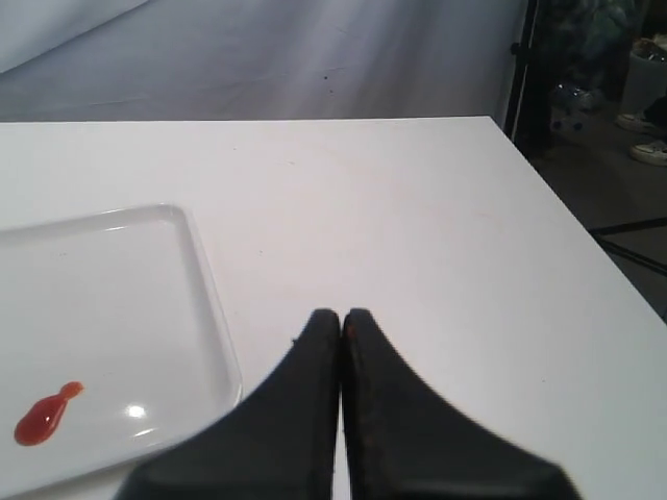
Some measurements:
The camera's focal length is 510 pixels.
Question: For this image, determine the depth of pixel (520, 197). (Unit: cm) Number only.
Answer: 53.7

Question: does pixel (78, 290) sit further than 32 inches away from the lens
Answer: Nope.

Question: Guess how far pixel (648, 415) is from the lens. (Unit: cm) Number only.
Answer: 32.2

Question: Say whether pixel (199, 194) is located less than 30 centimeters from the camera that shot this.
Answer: Nope.

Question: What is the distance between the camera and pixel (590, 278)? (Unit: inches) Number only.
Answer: 17.0

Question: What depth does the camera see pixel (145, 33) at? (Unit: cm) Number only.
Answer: 110.6

